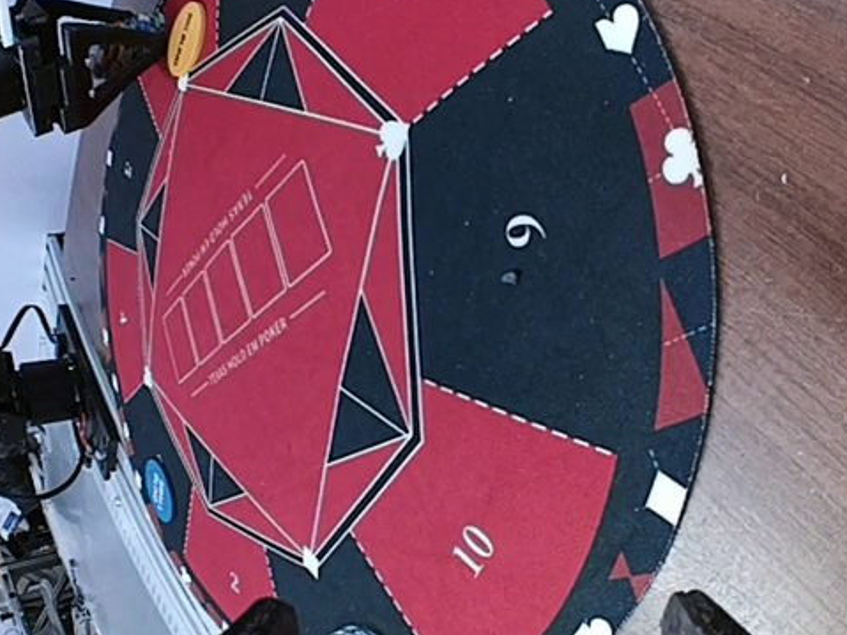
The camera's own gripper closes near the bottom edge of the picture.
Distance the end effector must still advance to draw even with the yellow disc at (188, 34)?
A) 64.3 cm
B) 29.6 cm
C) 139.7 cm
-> B)
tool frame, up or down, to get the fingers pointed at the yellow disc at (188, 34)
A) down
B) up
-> B)
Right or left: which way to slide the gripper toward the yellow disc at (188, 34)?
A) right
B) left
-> B)
